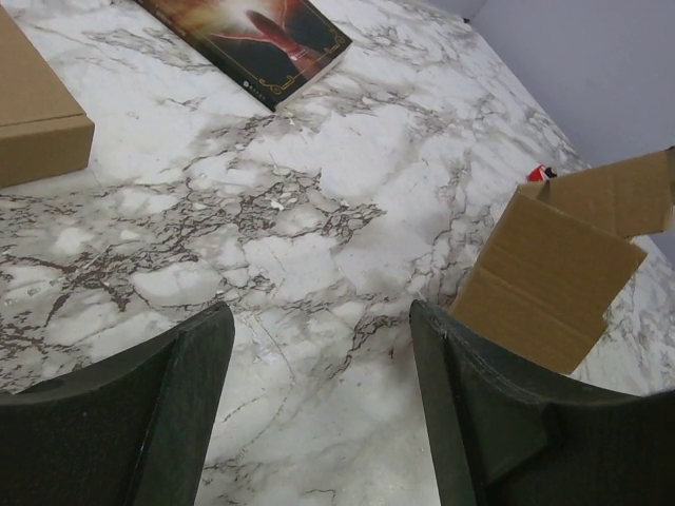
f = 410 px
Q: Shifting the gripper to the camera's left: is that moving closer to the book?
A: Yes
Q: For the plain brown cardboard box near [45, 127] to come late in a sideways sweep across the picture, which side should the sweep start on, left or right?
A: Right
